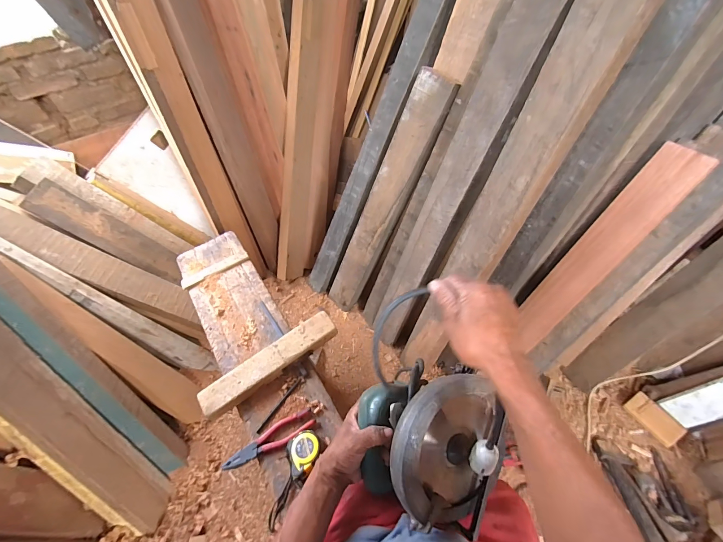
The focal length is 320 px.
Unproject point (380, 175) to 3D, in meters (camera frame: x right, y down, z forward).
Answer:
(0.064, -0.329, 1.113)

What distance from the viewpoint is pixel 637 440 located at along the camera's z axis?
1.165m

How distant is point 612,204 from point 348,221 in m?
0.841

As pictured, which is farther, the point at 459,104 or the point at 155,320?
the point at 155,320

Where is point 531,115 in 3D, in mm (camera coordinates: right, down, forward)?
(360, -328, 685)

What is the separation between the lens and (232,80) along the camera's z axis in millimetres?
1112

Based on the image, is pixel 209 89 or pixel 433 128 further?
pixel 209 89

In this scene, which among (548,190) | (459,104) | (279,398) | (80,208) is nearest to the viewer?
(279,398)

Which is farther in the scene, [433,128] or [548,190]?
[433,128]

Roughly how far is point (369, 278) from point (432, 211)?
1.580 feet

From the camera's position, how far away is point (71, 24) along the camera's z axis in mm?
1064

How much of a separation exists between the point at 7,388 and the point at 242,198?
2.916ft

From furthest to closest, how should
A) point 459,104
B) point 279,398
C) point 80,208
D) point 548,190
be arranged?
point 80,208, point 459,104, point 548,190, point 279,398

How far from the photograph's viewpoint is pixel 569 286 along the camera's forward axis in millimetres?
950

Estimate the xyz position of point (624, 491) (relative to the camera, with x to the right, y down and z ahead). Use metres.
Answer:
(0.845, 0.710, 1.041)

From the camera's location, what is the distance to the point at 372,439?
0.469 meters

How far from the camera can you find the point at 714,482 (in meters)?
1.062

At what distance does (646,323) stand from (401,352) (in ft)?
2.792

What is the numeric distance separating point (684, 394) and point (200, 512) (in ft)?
5.514

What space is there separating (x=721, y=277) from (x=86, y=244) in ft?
6.275

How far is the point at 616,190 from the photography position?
0.848 m

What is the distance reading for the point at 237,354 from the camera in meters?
0.790

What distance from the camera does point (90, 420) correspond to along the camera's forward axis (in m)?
0.800
